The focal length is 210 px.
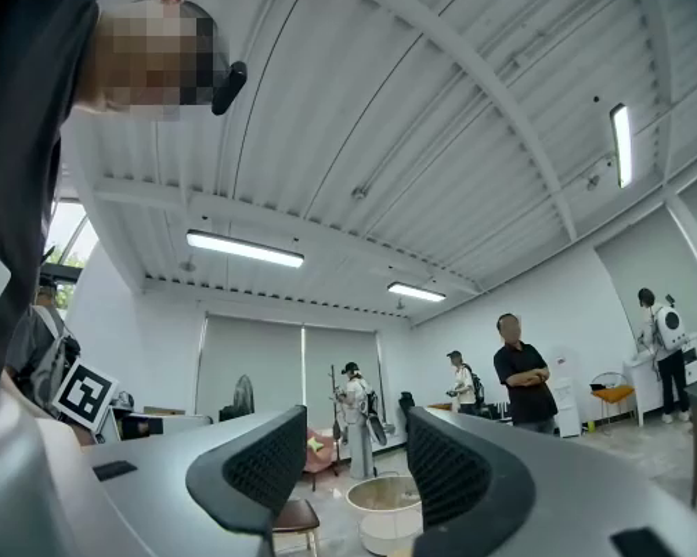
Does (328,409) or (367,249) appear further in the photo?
(328,409)

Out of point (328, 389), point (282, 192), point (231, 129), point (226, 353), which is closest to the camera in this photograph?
point (231, 129)

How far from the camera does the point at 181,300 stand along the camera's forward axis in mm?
2800

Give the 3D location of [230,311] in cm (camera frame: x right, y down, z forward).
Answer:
(-191.8, 49.6, 312.4)

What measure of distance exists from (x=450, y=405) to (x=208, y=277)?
15.510ft

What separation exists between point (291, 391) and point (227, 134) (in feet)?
11.072

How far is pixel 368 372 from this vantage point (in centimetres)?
381.9

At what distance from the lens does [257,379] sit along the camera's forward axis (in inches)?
115.17

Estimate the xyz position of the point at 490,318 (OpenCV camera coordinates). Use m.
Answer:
(2.550, 0.664, 3.254)

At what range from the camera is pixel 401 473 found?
2.005 metres

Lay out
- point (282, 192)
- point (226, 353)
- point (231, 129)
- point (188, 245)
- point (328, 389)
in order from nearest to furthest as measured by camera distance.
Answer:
1. point (231, 129)
2. point (282, 192)
3. point (188, 245)
4. point (226, 353)
5. point (328, 389)

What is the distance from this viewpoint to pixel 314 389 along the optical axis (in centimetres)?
321.8

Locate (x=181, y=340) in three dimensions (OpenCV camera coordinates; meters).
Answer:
(-2.473, 0.837, 2.549)

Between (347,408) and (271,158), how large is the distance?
2.912 m

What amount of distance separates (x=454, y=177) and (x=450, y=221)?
0.595 metres

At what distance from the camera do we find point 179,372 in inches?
91.48

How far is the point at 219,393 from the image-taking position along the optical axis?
2.552m

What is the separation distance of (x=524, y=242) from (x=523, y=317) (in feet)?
3.976

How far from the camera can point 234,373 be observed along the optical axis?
2804 mm

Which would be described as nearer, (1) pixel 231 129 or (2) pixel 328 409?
(1) pixel 231 129

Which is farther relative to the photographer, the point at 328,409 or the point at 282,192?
the point at 328,409

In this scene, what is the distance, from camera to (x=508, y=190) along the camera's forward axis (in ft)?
5.942

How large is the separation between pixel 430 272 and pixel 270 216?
2157 mm
